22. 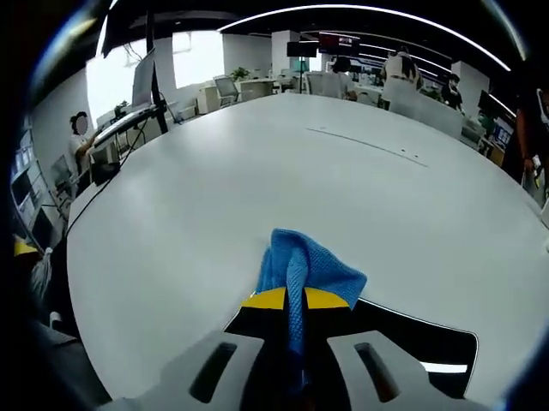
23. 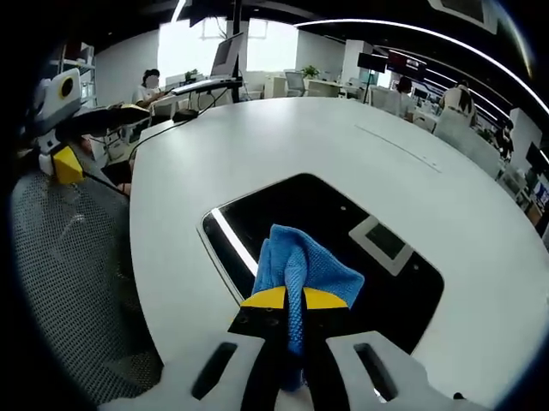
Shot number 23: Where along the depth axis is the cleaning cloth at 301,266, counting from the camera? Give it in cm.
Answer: Approx. 11.9 centimeters
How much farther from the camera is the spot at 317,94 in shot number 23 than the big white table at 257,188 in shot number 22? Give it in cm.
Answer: 324.4 centimeters
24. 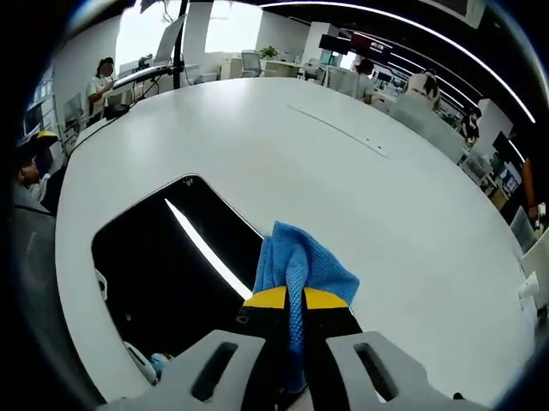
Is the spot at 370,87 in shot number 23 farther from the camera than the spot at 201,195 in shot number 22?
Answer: Yes
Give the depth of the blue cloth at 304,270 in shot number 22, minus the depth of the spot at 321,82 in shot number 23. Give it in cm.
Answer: -310.8 centimeters
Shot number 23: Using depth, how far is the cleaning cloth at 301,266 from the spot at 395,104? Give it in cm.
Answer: Approx. 227.6 centimeters
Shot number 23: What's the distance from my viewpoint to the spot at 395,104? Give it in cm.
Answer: Approx. 155.0 centimeters
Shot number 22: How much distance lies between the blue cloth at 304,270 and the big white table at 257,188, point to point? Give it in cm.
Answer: Approx. 14.1 centimeters
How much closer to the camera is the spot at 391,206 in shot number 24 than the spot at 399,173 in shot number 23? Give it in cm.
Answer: 5.6 centimeters
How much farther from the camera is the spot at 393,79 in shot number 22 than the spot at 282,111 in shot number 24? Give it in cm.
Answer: 99.8 centimeters
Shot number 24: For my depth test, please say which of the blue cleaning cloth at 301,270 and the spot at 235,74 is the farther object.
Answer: The spot at 235,74
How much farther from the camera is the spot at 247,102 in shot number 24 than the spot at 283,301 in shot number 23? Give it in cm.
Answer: 32.9 centimeters
